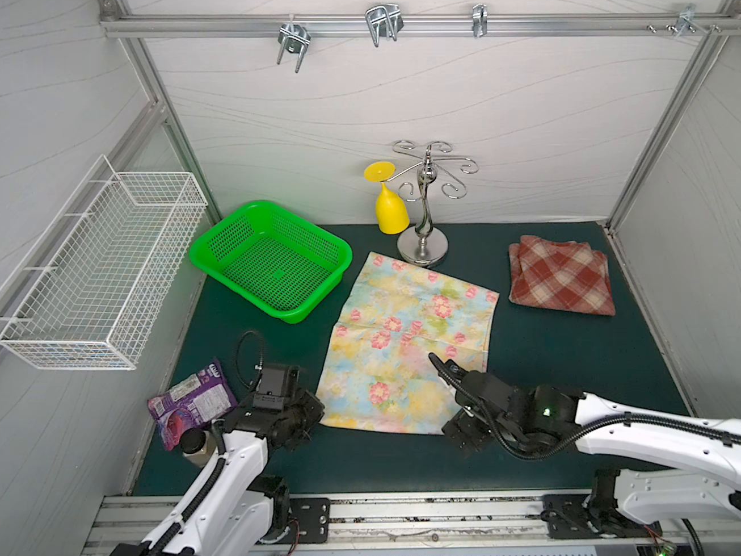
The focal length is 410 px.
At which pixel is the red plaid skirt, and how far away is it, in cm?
(566, 276), 108.9 cm
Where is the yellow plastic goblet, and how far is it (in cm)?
(392, 211), 103.8 cm
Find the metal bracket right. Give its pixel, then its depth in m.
(686, 19), 0.785 m
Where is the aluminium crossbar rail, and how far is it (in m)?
(111, 23), 0.780 m
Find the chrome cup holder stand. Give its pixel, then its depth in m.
(425, 243), 1.169 m
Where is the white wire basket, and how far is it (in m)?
(88, 292), 0.694 m
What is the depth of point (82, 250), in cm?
69.2
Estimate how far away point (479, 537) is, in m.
0.742
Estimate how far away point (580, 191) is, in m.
1.188
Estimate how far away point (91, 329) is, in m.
0.651
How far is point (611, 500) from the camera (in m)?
0.646
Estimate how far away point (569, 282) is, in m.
1.078
